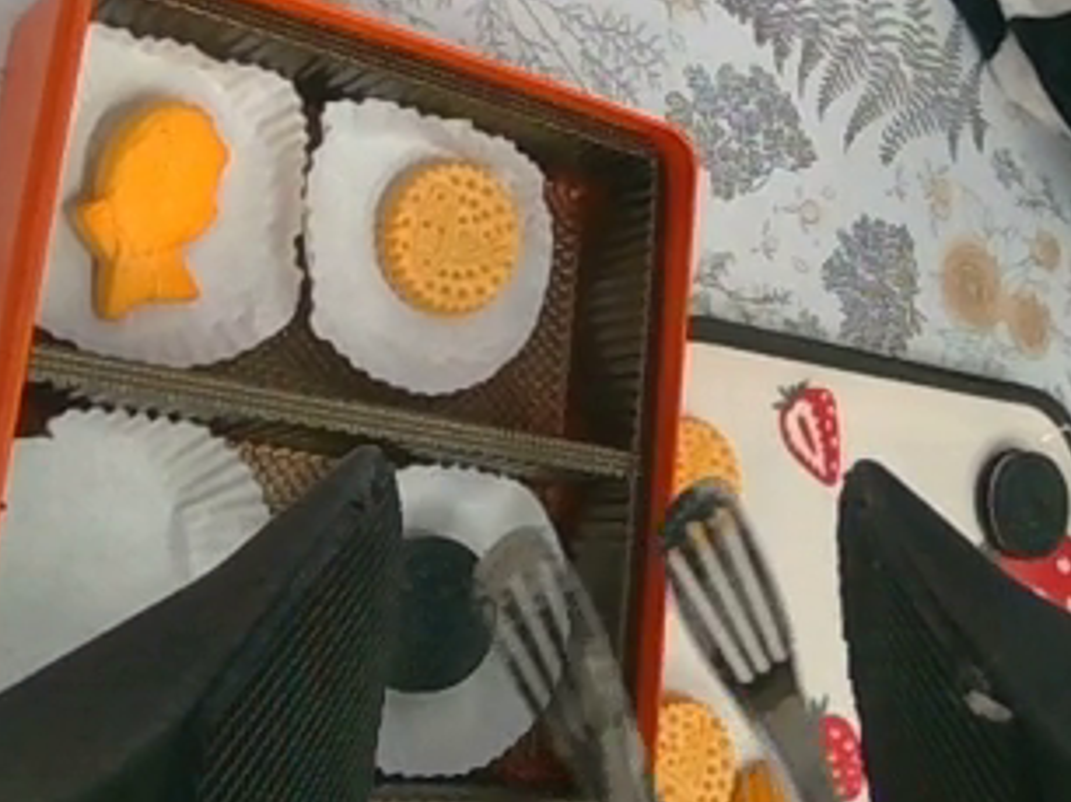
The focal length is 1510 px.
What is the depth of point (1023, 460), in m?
0.639
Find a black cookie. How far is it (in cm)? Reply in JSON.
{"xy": [435, 621], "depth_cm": 45.3}
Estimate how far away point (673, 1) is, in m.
0.565
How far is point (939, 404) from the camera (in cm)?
61.8
